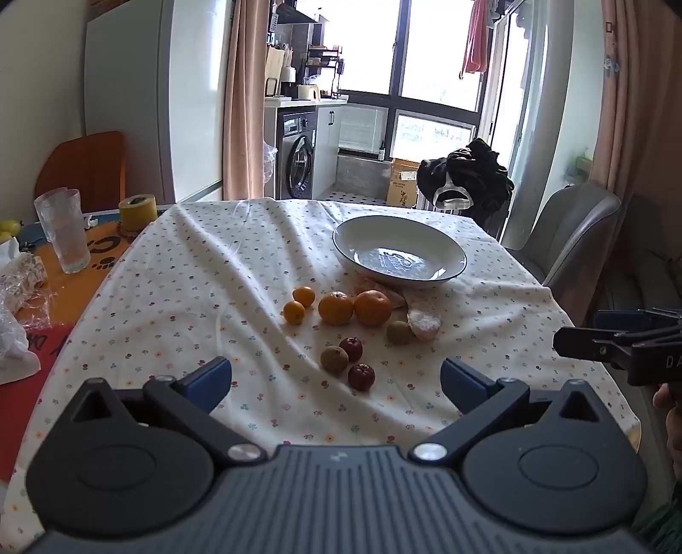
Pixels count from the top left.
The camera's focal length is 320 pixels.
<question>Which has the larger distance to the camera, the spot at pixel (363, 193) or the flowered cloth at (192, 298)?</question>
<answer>spot at pixel (363, 193)</answer>
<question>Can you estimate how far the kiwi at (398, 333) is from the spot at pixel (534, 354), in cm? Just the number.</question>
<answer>19.0</answer>
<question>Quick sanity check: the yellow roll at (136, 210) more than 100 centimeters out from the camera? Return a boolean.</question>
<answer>False</answer>
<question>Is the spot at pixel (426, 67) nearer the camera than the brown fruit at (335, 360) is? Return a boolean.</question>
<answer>False</answer>
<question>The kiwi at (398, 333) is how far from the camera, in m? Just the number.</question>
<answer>0.340</answer>
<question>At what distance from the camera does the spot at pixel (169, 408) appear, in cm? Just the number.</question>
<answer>7.1</answer>
